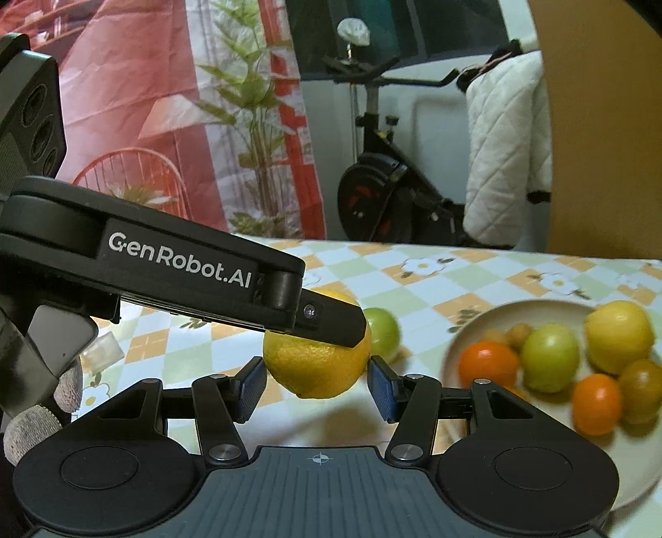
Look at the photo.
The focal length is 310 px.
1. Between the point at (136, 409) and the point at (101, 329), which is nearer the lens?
point at (136, 409)
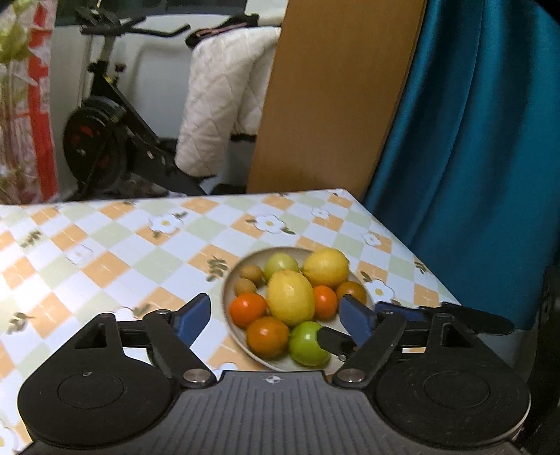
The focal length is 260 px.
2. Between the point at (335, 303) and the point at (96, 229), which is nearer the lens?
point at (335, 303)
